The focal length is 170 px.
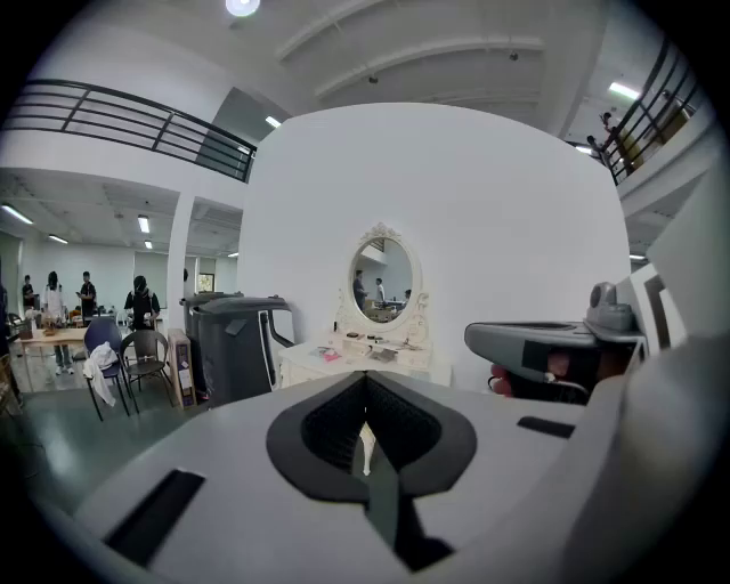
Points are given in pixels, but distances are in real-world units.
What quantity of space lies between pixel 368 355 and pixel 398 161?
1337 millimetres

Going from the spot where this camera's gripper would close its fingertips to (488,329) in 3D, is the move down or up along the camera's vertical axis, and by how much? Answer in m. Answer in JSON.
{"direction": "up", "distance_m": 0.024}

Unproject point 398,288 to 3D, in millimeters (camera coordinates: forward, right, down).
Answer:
(1079, 212, -18)

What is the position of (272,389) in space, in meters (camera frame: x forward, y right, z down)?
(1.079, -0.687, 0.731)

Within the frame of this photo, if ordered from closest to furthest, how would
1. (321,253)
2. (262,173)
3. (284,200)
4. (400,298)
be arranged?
(400,298) < (321,253) < (284,200) < (262,173)

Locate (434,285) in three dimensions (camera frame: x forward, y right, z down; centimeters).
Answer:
(95.8, 39.9, -2.9)

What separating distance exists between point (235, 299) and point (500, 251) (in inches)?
67.29

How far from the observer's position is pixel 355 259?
47.66 inches

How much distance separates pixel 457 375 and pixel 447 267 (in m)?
0.638

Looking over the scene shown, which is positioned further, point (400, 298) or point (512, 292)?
point (400, 298)

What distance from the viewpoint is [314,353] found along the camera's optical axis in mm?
1020

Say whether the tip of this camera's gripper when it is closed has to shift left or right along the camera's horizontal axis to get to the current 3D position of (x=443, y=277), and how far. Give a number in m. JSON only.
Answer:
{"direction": "right", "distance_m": 0.437}

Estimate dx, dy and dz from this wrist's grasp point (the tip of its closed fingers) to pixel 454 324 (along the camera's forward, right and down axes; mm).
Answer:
(790, 497, 138)

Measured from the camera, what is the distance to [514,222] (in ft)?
2.388

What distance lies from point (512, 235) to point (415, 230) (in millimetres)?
557

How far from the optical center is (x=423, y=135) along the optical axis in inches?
37.08

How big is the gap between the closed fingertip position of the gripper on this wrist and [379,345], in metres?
0.925

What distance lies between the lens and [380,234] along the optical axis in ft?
3.597

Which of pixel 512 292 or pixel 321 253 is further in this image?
pixel 321 253

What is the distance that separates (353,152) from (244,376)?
1.893 m

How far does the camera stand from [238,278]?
2148 millimetres

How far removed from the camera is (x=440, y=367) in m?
0.862

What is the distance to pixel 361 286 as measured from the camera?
3.965ft

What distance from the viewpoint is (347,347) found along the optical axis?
1.123 metres

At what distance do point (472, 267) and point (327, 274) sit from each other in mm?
993

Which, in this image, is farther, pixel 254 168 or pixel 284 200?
pixel 254 168

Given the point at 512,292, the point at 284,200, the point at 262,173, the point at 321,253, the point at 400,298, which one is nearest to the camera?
the point at 512,292
